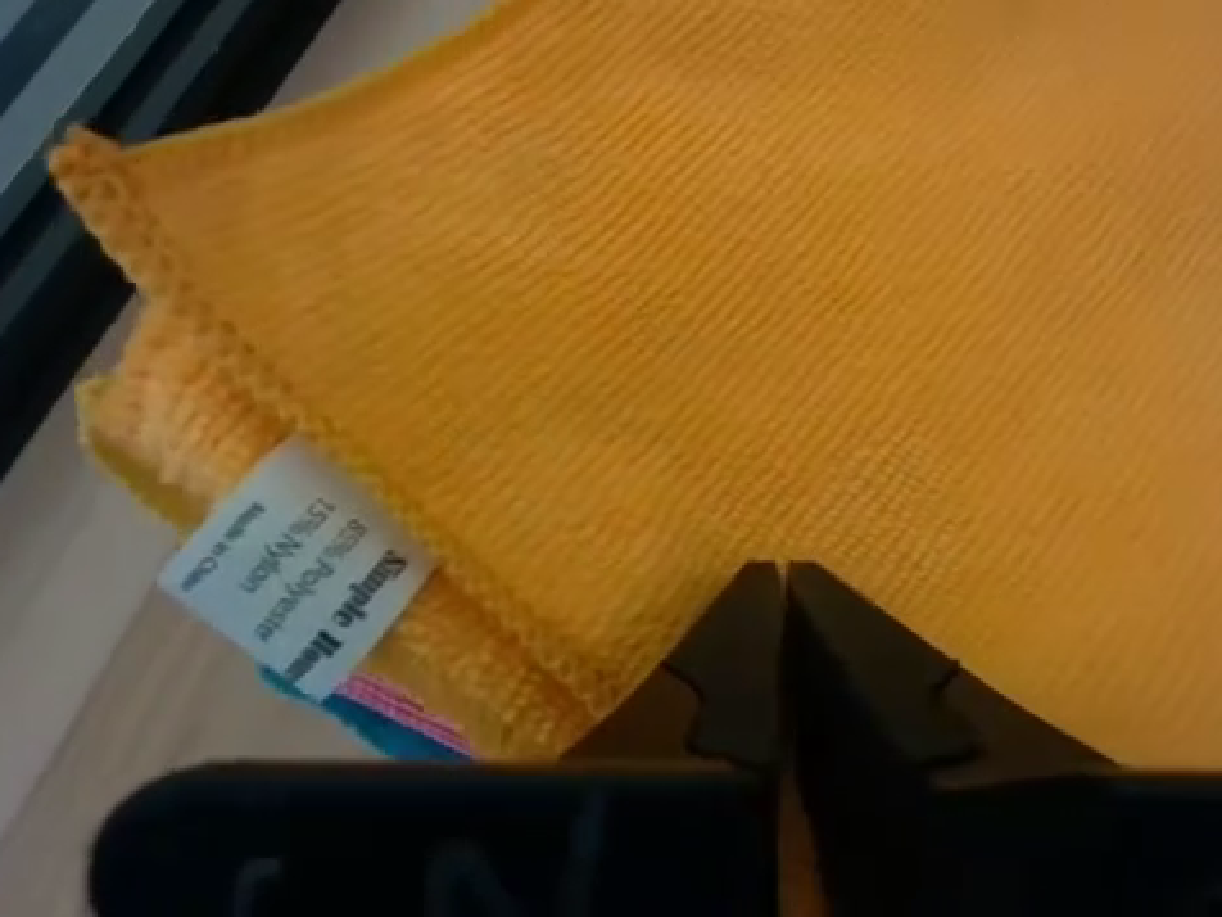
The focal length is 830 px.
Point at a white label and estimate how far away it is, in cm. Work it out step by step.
Pixel: (291, 561)
Edges: (223, 504), (381, 636)
Size in pixels = sqrt((381 - 223)^2 + (636 - 504)^2) = 206 px
True size ≈ 2.4 cm
Depth = focal length * true size / size in pixels = 830 * 2.4 / 206 = 9.7 cm
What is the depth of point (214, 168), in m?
0.11
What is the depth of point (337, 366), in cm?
10.8
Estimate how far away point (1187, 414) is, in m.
0.14
